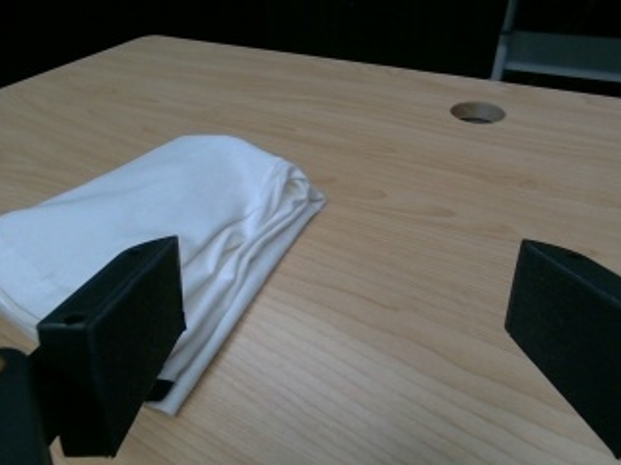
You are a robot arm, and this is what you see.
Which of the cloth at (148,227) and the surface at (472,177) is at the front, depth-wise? The cloth at (148,227).
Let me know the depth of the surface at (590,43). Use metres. 1.544 m.
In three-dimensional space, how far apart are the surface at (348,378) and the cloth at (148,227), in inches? 5.4 in.
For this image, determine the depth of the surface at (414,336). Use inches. 8.4 in.
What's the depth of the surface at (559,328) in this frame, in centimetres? 8.2 cm.
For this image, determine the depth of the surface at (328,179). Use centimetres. 32.7 cm.
